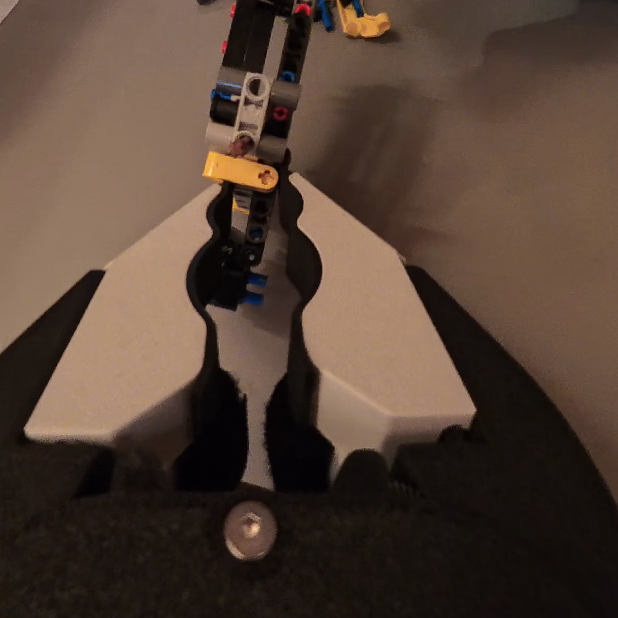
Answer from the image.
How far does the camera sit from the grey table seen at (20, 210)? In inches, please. 8.7 inches
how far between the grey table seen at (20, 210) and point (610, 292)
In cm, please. 28.5 centimeters
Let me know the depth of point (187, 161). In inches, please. 8.9 inches
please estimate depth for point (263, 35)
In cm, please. 13.4 centimeters
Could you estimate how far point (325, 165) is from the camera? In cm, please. 22.2 centimeters
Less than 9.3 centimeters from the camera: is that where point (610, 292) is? No
